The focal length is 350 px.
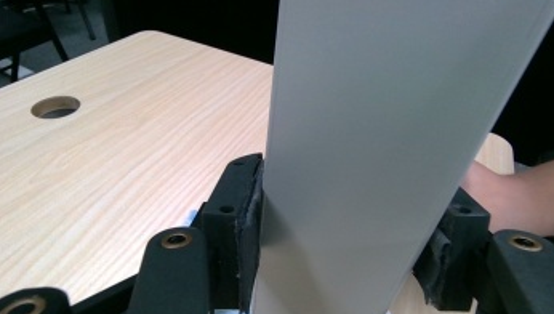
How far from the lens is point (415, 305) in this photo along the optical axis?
25.6 centimetres

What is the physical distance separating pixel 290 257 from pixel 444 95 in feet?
0.18

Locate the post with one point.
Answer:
(378,151)

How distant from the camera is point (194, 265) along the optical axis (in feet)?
0.21

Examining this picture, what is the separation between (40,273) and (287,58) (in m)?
0.28

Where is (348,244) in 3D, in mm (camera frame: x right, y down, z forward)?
(18, 22, 86)

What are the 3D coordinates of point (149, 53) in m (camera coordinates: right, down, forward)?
(-0.193, -0.157, 0.548)

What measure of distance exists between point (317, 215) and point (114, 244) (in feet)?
0.82

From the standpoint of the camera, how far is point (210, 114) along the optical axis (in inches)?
16.99

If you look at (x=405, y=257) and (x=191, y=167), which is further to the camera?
(x=191, y=167)

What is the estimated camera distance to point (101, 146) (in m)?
0.37

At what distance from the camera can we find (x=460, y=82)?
0.197 feet

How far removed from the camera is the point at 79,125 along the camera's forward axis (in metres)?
0.40

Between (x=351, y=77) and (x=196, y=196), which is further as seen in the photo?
(x=196, y=196)

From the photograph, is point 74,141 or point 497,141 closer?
point 74,141

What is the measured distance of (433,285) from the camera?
0.264ft

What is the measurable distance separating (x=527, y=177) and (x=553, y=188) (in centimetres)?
1.8

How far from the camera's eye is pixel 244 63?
0.55m
